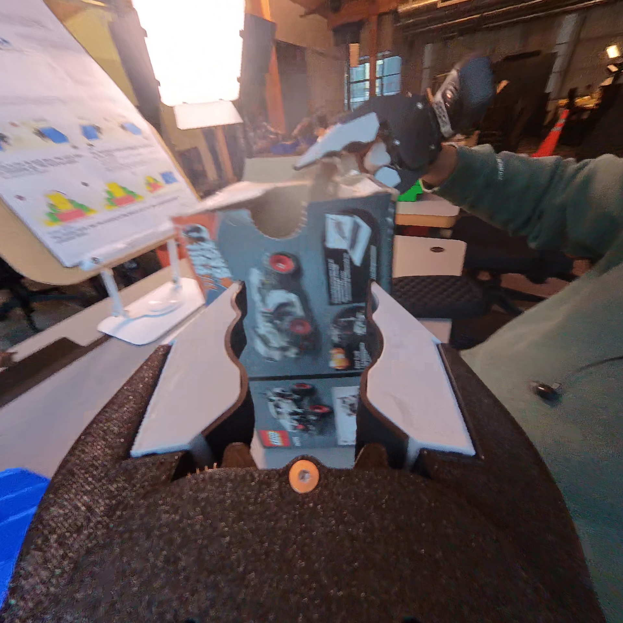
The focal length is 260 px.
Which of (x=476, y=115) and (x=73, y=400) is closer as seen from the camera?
(x=476, y=115)

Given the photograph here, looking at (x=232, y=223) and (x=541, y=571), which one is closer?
(x=541, y=571)

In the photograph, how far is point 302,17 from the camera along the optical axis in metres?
4.67

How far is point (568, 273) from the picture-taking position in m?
1.04

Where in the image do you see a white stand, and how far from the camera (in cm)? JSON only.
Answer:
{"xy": [152, 313], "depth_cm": 56.2}

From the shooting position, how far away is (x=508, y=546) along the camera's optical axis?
1.71 inches

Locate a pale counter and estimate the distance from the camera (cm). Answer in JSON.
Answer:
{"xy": [50, 397], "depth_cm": 40.9}

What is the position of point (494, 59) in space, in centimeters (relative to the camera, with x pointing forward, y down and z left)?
(449.1, -433.5, -314.2)

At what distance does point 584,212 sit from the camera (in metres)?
0.35

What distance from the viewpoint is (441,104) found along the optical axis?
25.9 centimetres

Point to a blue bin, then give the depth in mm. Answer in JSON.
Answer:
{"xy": [17, 505], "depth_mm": 226}

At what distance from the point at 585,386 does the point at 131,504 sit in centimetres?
29.1

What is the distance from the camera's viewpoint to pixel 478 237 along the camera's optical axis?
3.875ft

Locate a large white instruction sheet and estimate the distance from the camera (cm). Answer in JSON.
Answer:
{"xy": [77, 135], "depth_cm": 42.8}

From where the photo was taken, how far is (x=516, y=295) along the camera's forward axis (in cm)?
139.7

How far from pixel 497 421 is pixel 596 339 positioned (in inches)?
9.36

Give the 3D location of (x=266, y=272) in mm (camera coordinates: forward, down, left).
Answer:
(157, -24, 27)

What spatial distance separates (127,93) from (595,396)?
4.79 meters

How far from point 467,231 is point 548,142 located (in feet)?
16.93

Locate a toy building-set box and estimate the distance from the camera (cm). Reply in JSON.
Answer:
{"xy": [303, 303], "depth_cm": 16.8}

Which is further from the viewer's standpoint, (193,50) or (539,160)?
(193,50)

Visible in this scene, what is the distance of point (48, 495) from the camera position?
5.2 cm
